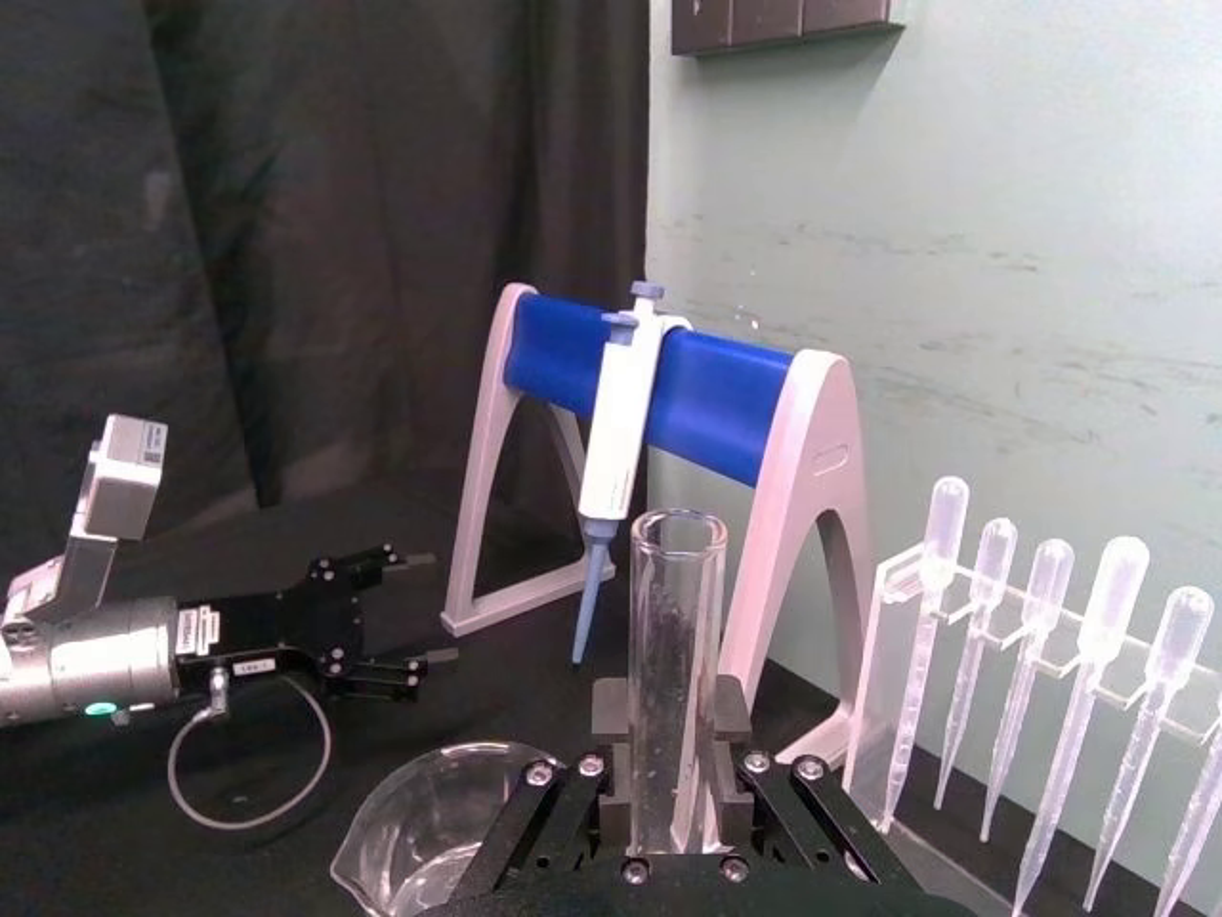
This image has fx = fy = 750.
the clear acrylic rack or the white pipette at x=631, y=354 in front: the clear acrylic rack
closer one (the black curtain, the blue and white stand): the blue and white stand
